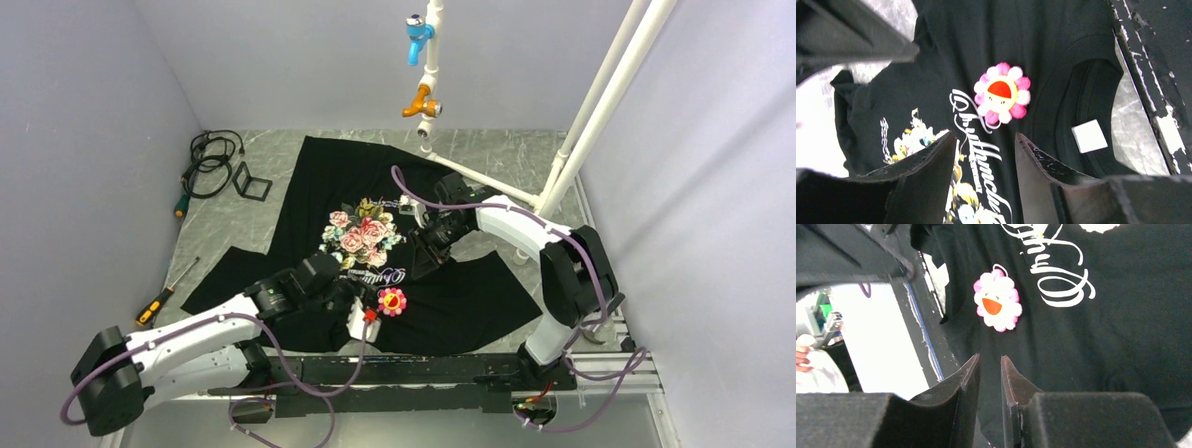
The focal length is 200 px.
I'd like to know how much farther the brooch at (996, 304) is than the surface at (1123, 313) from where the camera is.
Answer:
Close to 52 millimetres.
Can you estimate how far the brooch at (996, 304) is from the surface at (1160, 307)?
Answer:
140 millimetres or so.
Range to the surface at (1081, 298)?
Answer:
I'd say 184 millimetres.
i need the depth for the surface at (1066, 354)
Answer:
About 197 millimetres.
